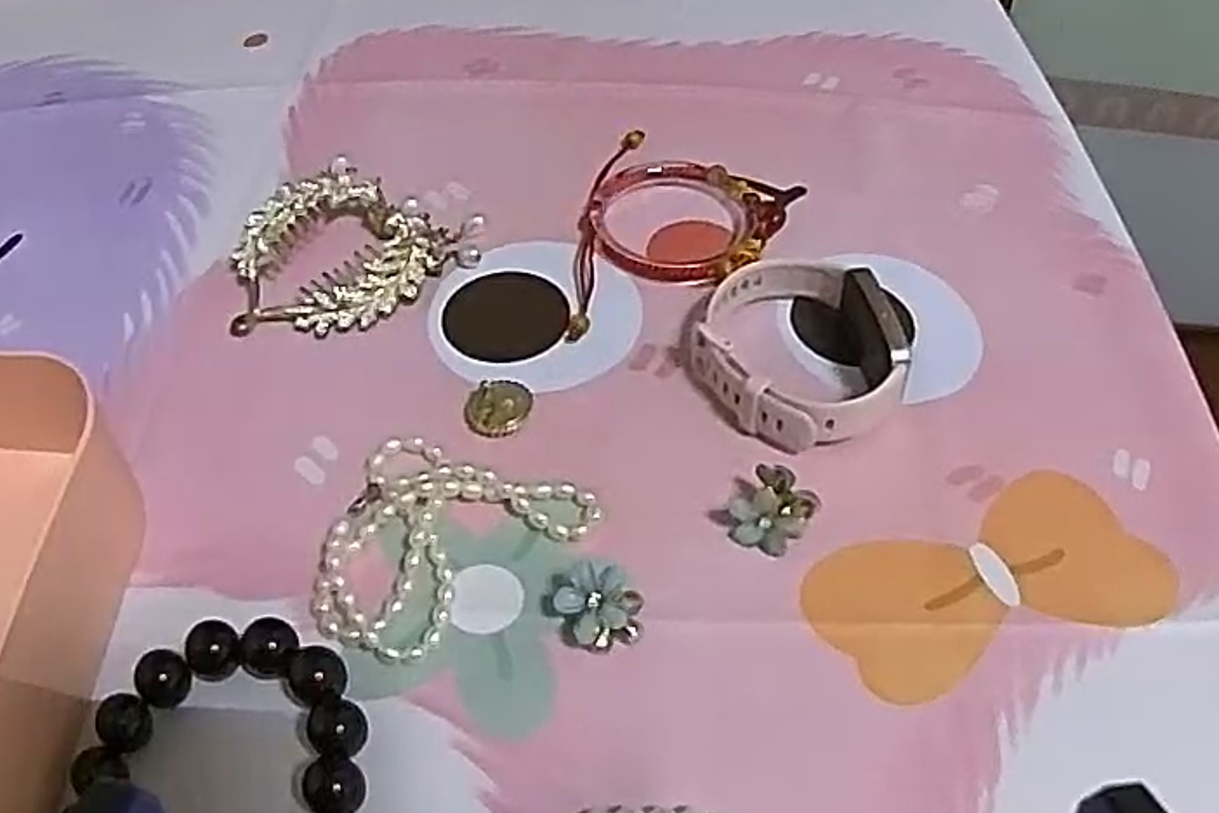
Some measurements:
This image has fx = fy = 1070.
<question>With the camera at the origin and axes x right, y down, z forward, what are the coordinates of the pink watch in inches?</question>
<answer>(1.7, -0.8, 11.9)</answer>
